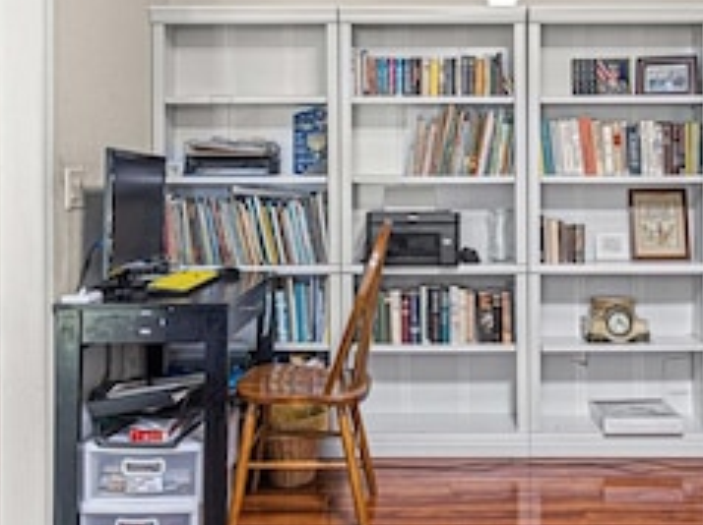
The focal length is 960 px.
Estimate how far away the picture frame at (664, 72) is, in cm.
399.4
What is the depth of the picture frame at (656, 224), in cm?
402.7
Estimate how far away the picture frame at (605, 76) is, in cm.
401.6
